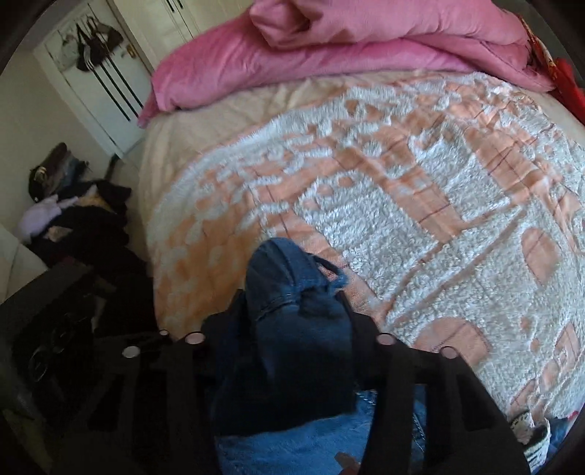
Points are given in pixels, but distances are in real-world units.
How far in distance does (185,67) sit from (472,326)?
55.0cm

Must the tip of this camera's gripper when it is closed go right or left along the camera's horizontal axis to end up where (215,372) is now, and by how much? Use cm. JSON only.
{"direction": "left", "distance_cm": 2.7}

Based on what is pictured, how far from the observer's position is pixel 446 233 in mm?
135

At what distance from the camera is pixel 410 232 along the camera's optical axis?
0.476ft

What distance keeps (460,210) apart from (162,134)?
49.8 centimetres

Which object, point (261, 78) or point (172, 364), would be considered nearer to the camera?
point (172, 364)

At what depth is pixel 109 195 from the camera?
88.5 cm

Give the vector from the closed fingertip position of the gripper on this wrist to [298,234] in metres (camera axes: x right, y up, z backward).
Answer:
(0.005, 0.041, -0.035)

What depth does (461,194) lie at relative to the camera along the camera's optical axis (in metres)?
0.14

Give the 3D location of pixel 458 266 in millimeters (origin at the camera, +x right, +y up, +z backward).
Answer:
(115, -18, -121)

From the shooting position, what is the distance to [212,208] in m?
0.21

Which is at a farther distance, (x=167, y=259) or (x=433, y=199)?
(x=167, y=259)

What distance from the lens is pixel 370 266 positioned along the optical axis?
0.14 m

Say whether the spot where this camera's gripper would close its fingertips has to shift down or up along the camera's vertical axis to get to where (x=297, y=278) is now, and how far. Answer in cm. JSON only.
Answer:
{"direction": "up", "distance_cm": 2.0}

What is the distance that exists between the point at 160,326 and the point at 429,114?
14.03 inches

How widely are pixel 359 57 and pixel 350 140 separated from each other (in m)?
0.25

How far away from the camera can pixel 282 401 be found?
2.70 inches

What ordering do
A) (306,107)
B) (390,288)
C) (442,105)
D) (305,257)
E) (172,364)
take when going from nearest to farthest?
1. (172,364)
2. (305,257)
3. (390,288)
4. (442,105)
5. (306,107)

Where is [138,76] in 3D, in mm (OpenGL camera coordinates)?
(-1589, 1708, -1452)

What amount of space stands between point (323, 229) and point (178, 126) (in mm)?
378

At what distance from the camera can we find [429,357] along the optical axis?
0.07 m

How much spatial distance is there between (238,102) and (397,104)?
0.29m

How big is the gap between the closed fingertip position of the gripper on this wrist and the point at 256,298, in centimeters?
4.1

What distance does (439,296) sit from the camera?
0.12 m

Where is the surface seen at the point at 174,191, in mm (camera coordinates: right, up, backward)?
(-145, 61, -250)

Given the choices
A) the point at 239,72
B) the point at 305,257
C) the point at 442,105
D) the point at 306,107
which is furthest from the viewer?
the point at 239,72
